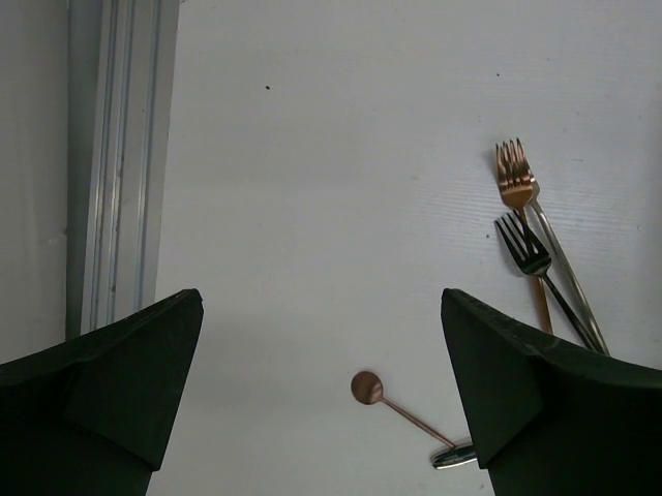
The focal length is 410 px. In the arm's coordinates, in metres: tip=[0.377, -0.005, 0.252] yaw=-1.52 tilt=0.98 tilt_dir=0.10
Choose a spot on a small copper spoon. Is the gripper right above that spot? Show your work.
Small copper spoon: at (366, 384)
Spot straight below the gripper: (349, 291)
Offset right in the picture ≈ 0.016 m
Offset up in the picture ≈ -0.087 m
Picture right, in the arm's axes = (cos(yaw), sin(yaw)) = (cos(-1.52), sin(-1.52)) = (0.051, -0.999)
Picture up, in the arm's axes = (-sin(yaw), cos(yaw)) = (0.999, 0.051)
Move = offset right × picture right + offset up × picture up = 0.016 × (0.051, -0.999) + (-0.087) × (0.999, 0.051) = (-0.086, -0.020) m
Goal = tip + move = (0.377, -0.005) + (-0.086, -0.020) = (0.291, -0.025) m
Distance to move = √((-0.086)² + (-0.020)²) = 0.088 m
Lined up (within 0.02 m)? 0.088 ≥ 0.02, so no
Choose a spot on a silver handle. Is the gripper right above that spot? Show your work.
Silver handle: at (566, 269)
Spot straight below the gripper: (349, 291)
Offset right in the picture ≈ 0.198 m
Offset up in the picture ≈ 0.019 m
Picture right, in the arm's axes = (cos(yaw), sin(yaw)) = (cos(-1.52), sin(-1.52)) = (0.051, -0.999)
Picture up, in the arm's axes = (-sin(yaw), cos(yaw)) = (0.999, 0.051)
Move = offset right × picture right + offset up × picture up = 0.198 × (0.051, -0.999) + 0.019 × (0.999, 0.051) = (0.029, -0.197) m
Goal = tip + move = (0.377, -0.005) + (0.029, -0.197) = (0.406, -0.202) m
Distance to move = √(0.029² + (-0.197)²) = 0.199 m
Lined up (within 0.02 m)? 0.199 ≥ 0.02, so no
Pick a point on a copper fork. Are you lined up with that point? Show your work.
Copper fork: at (515, 188)
Spot straight below the gripper: (349, 291)
Offset right in the picture ≈ 0.154 m
Offset up in the picture ≈ 0.093 m
Picture right, in the arm's axes = (cos(yaw), sin(yaw)) = (cos(-1.52), sin(-1.52)) = (0.051, -0.999)
Picture up, in the arm's axes = (-sin(yaw), cos(yaw)) = (0.999, 0.051)
Move = offset right × picture right + offset up × picture up = 0.154 × (0.051, -0.999) + 0.093 × (0.999, 0.051) = (0.101, -0.149) m
Goal = tip + move = (0.377, -0.005) + (0.101, -0.149) = (0.478, -0.154) m
Distance to move = √(0.101² + (-0.149)²) = 0.180 m
Lined up (within 0.02 m)? 0.180 ≥ 0.02, so no
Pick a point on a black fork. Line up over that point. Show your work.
Black fork: at (530, 253)
Spot straight below the gripper: (349, 291)
Offset right in the picture ≈ 0.162 m
Offset up in the picture ≈ 0.033 m
Picture right, in the arm's axes = (cos(yaw), sin(yaw)) = (cos(-1.52), sin(-1.52)) = (0.051, -0.999)
Picture up, in the arm's axes = (-sin(yaw), cos(yaw)) = (0.999, 0.051)
Move = offset right × picture right + offset up × picture up = 0.162 × (0.051, -0.999) + 0.033 × (0.999, 0.051) = (0.041, -0.160) m
Goal = tip + move = (0.377, -0.005) + (0.041, -0.160) = (0.418, -0.165) m
Distance to move = √(0.041² + (-0.160)²) = 0.165 m
Lined up before moving (within 0.02 m)? 0.165 ≥ 0.02, so no
